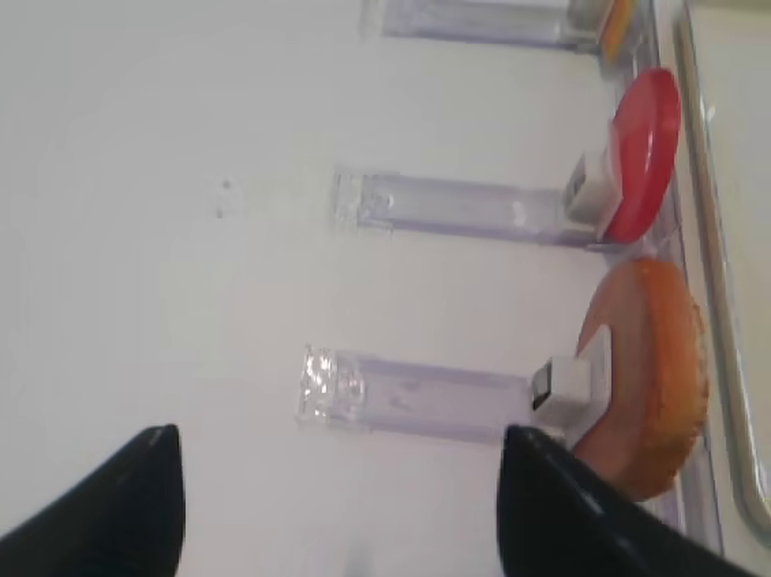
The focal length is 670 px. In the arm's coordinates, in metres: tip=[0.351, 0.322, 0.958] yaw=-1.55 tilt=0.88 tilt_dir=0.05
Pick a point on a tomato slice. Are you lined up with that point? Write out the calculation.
Tomato slice: pixel (647, 156)
Where the gripper would land if lowered vertically: (354, 575)
Error right in the picture ≈ 0.136 m
Error up in the picture ≈ 0.166 m
Picture right, in the arm's axes = (cos(yaw), sin(yaw)) = (cos(-1.55), sin(-1.55)) = (0.021, -1.000)
Picture up, in the arm's axes = (-sin(yaw), cos(yaw)) = (1.000, 0.021)
Move = error right × picture right + error up × picture up = 0.136 × (0.021, -1.000) + 0.166 × (1.000, 0.021) = (0.169, -0.133) m
Target = tip + move = (0.351, 0.322) + (0.169, -0.133) = (0.520, 0.189) m
Distance to move = √(0.169² + (-0.133)²) = 0.215 m
Lined up (within 0.02 m)? 0.215 ≥ 0.02, so no
